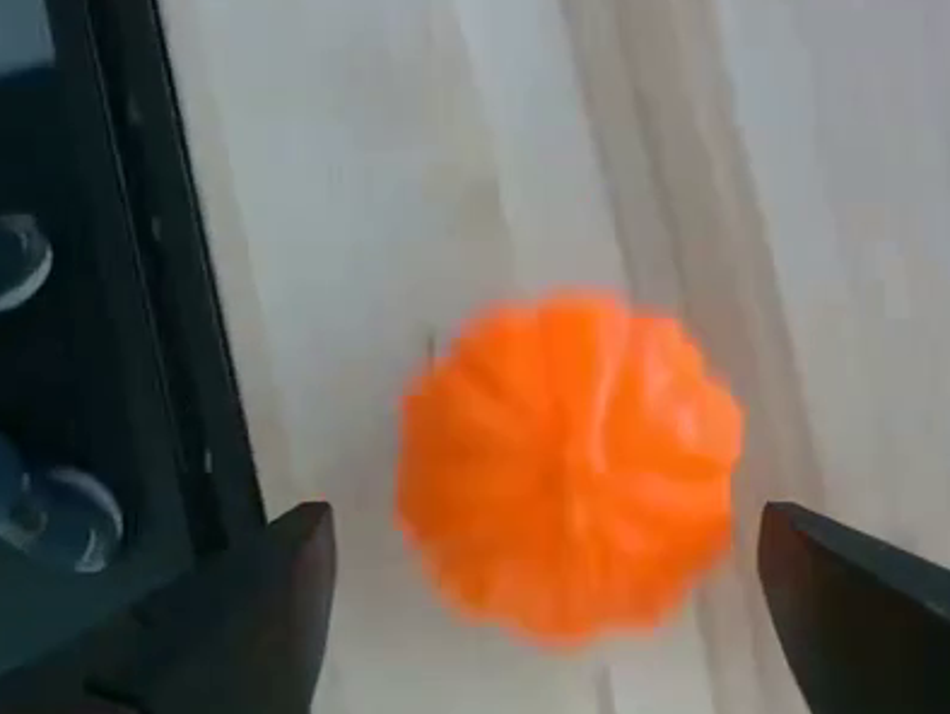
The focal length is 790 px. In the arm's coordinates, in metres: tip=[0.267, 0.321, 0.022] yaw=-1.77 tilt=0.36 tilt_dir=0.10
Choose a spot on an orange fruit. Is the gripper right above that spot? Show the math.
Orange fruit: pixel (570, 461)
Spot straight below the gripper: (571, 536)
Offset right in the picture ≈ 0.000 m
Offset up in the picture ≈ 0.010 m
Picture right, in the arm's axes = (cos(yaw), sin(yaw)) = (cos(-1.77), sin(-1.77)) = (-0.198, -0.980)
Picture up, in the arm's axes = (-sin(yaw), cos(yaw)) = (0.980, -0.198)
Move = offset right × picture right + offset up × picture up = 0.000 × (-0.198, -0.980) + 0.010 × (0.980, -0.198) = (0.010, -0.002) m
New position = tip + move = (0.267, 0.321) + (0.010, -0.002) = (0.277, 0.319) m
Length of the move = √(0.010² + (-0.002)²) = 0.010 m
Lined up (within 0.02 m)? 0.010 < 0.02, so yes
